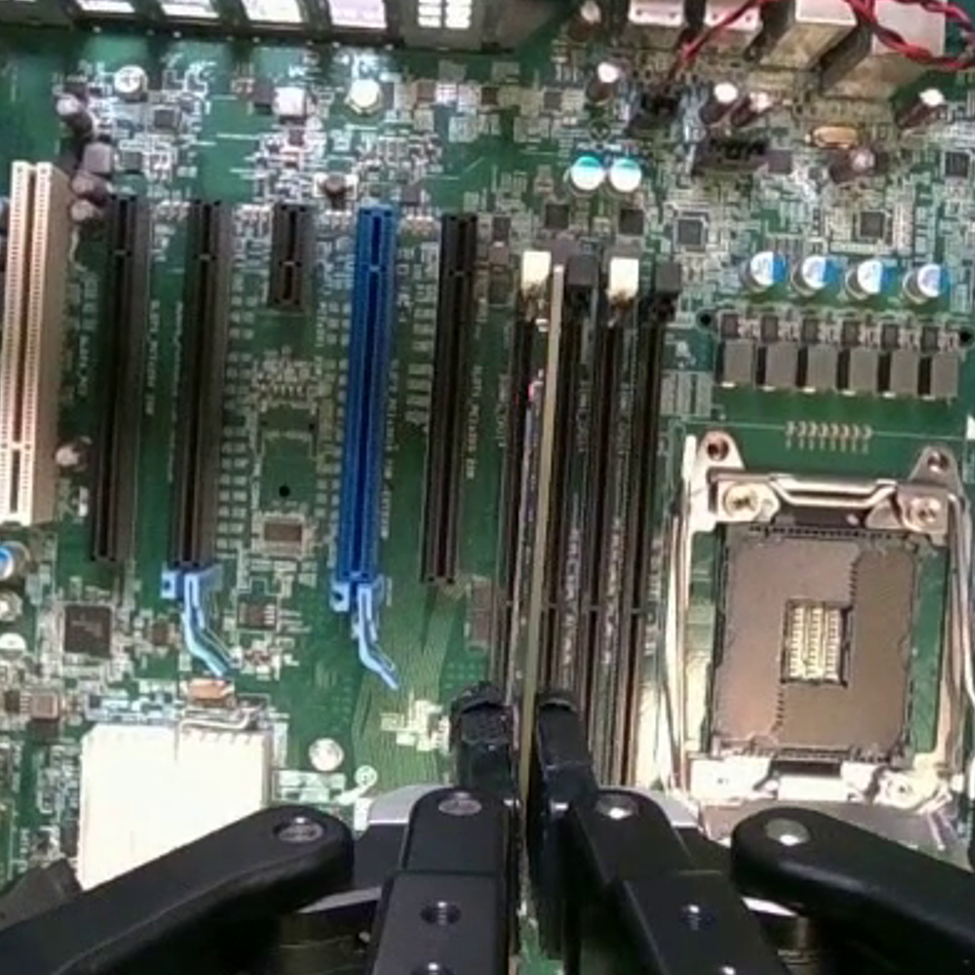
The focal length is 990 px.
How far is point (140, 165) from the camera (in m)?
0.245
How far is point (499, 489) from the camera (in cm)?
24.8
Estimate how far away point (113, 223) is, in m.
0.236
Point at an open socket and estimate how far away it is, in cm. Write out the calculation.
Position in the image: (836, 619)
Endpoints: (819, 475), (832, 799)
Size in pixels = √((832 - 819)² + (799 - 475)²) = 324 px
Real size ≈ 8.2 cm
Depth = focal length × real size / size in pixels = 990 × 8.2 / 324 = 25.1 cm
